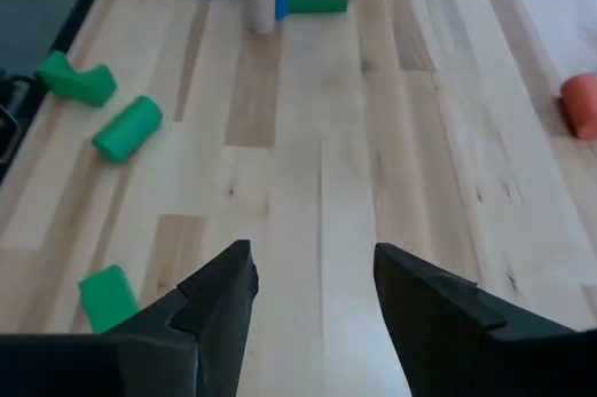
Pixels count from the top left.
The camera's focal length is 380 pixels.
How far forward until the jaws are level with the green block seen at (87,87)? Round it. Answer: Around 26 cm forward.
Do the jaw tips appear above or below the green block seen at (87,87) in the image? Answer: The jaw tips appear below the green block seen at (87,87) in the image.
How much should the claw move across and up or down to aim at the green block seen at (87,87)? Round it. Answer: Go 19 cm left and 3 cm up.
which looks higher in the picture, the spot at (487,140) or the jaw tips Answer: The spot at (487,140) is higher in the picture.
